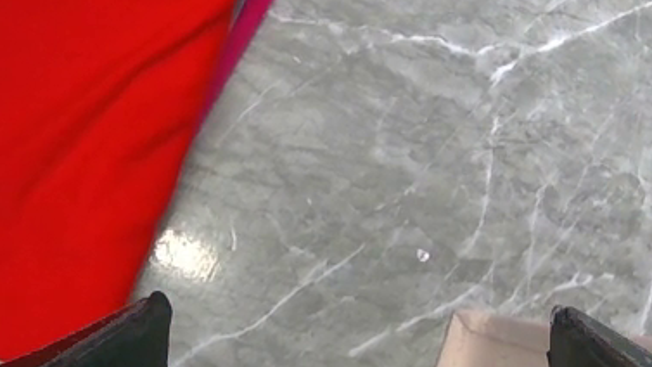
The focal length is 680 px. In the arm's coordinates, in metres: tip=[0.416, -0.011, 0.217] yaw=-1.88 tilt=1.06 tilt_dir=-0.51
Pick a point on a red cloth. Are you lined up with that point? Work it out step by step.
Red cloth: at (6, 45)
Where the gripper would land, going straight down: (236, 326)
Offset right in the picture ≈ -0.104 m
Offset up in the picture ≈ 0.109 m
Picture right, in the arm's axes = (cos(yaw), sin(yaw)) = (cos(-1.88), sin(-1.88)) = (-0.304, -0.953)
Picture up, in the arm's axes = (-sin(yaw), cos(yaw)) = (0.953, -0.304)
Move = offset right × picture right + offset up × picture up = -0.104 × (-0.304, -0.953) + 0.109 × (0.953, -0.304) = (0.135, 0.066) m
Target = tip + move = (0.416, -0.011) + (0.135, 0.066) = (0.551, 0.055) m
Distance to move = √(0.135² + 0.066²) = 0.150 m
Lined up (within 0.02 m)? 0.150 ≥ 0.02, so no
